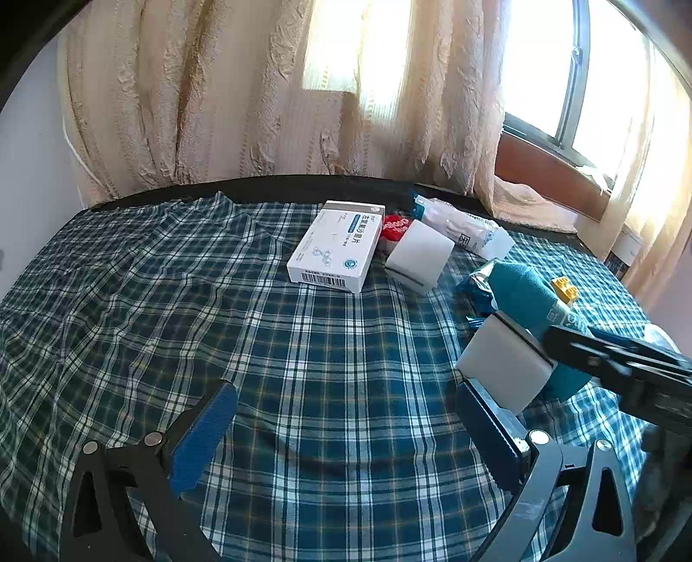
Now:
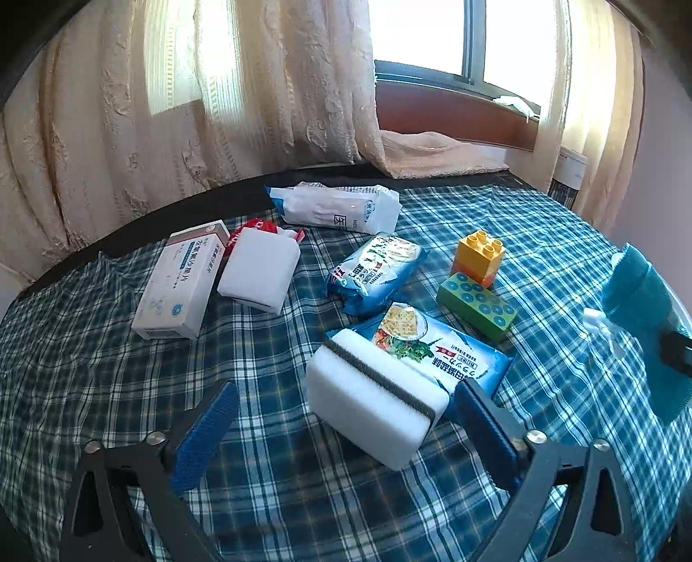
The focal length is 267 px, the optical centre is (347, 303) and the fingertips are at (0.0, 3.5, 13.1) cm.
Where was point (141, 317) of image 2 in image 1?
[301, 260]
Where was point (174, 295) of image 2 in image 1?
[344, 251]
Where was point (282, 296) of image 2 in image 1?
[436, 282]
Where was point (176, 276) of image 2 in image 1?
[345, 237]
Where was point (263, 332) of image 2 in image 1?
[413, 304]
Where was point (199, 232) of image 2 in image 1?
[362, 208]
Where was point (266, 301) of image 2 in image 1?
[426, 281]
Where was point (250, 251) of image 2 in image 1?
[421, 240]
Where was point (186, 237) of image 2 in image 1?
[347, 208]
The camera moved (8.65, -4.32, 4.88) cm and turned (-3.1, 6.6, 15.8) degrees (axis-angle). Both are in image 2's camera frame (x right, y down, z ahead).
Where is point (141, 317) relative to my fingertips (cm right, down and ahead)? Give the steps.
In image 1: (301, 260)
Lens distortion: too large to triangulate
Estimated depth ~ 16.1 cm
Right of the camera ~ -16.0 cm
Down from the camera ~ 1.0 cm
Offset = (right, down, depth) - fingertips = (-16.0, 1.0, 16.1) - (0.0, 3.5, 13.1) = (-16.0, -2.5, 3.0) cm
If I closed now, would that point be between the fingertips? no
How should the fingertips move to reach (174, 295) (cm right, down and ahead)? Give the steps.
In image 1: (344, 251)
Lens distortion: too large to triangulate
Estimated depth ~ 16.5 cm
Right of the camera ~ -12.6 cm
Down from the camera ~ -0.6 cm
Offset = (right, down, depth) - fingertips = (-12.6, -0.6, 16.5) - (0.0, 3.5, 13.1) = (-12.6, -4.1, 3.4) cm
If I closed now, would that point be between the fingertips? no
